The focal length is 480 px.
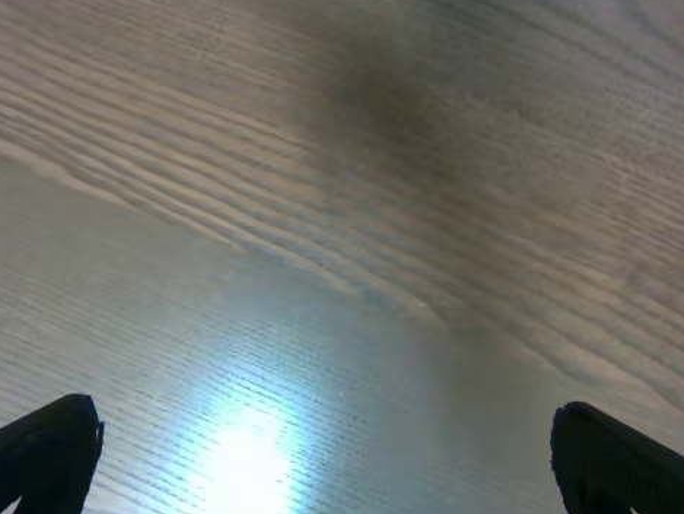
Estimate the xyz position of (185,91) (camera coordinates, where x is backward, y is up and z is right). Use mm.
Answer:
(-295, 105, -99)

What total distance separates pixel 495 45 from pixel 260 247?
19.5cm

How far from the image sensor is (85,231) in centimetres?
29.3

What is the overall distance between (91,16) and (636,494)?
35.6cm

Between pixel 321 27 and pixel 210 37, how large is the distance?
0.231ft

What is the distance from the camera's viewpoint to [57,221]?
29.3cm

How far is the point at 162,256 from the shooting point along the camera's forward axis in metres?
0.295

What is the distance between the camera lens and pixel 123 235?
29.4 cm

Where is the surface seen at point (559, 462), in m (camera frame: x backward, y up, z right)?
(-0.093, -0.040, 0.042)

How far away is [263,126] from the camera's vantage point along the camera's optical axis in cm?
29.7

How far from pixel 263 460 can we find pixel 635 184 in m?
0.292

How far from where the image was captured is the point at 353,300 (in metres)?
0.298

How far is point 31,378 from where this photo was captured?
0.292 m

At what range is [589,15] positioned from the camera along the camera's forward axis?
0.994 ft

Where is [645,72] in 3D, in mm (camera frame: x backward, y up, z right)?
(-304, 117, 192)

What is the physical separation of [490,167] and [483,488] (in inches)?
7.96

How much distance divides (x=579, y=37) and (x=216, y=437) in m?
0.341

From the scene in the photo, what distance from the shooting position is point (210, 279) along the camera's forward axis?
296mm
